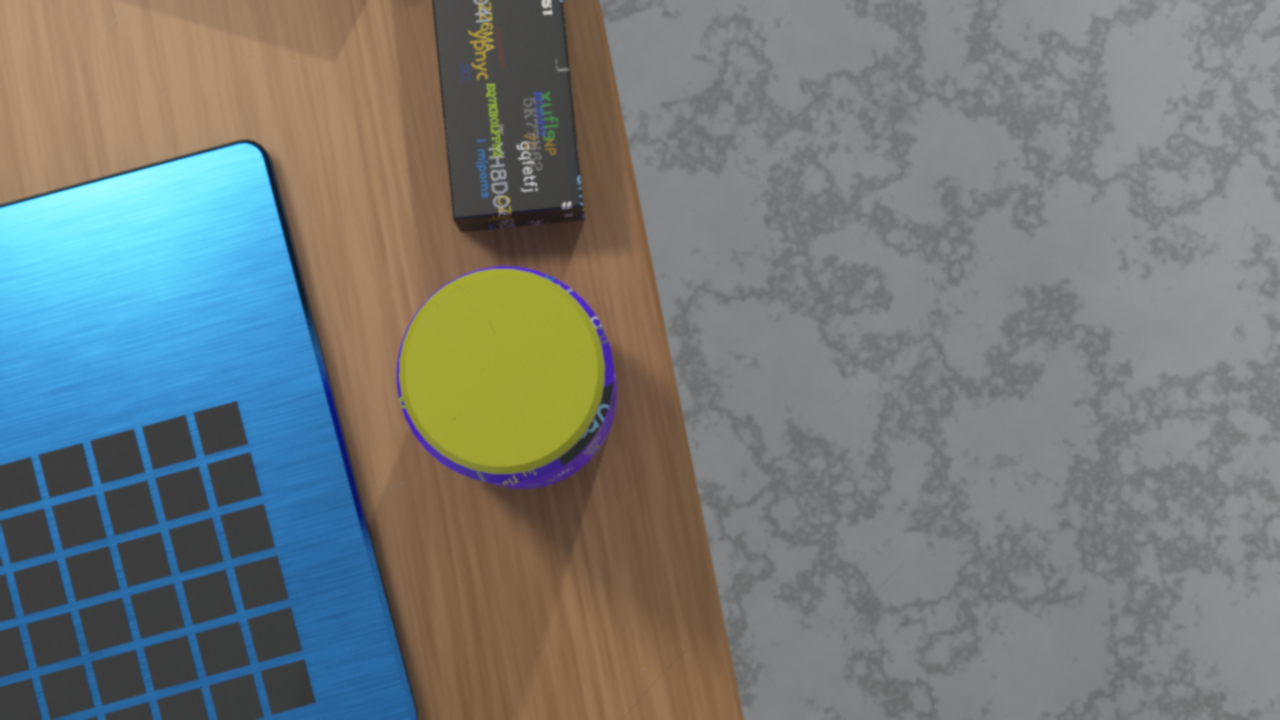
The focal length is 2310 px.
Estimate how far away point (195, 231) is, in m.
0.831
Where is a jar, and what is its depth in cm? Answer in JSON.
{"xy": [508, 378], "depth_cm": 70.3}
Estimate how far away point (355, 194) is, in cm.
84.4
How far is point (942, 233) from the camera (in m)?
1.665
